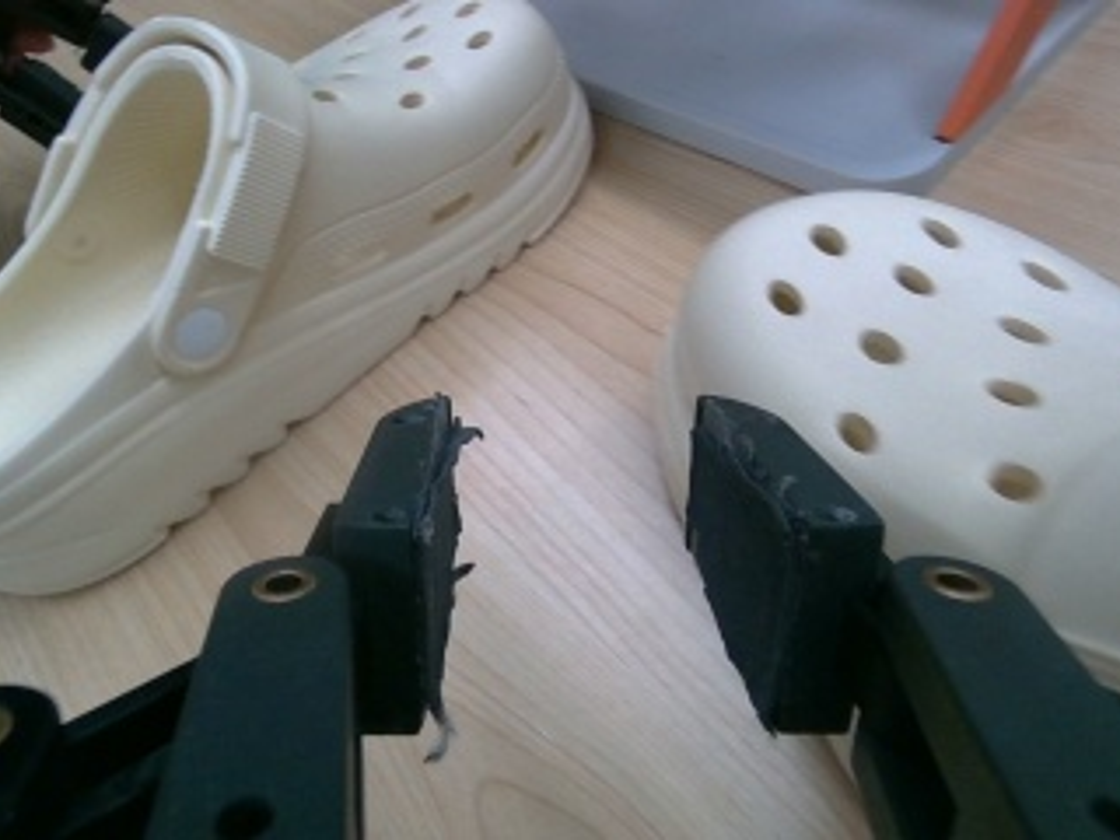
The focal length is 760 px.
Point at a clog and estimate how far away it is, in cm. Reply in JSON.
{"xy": [281, 201], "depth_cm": 19.9}
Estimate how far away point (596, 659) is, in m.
0.187
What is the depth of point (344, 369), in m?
0.248
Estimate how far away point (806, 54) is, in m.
0.296
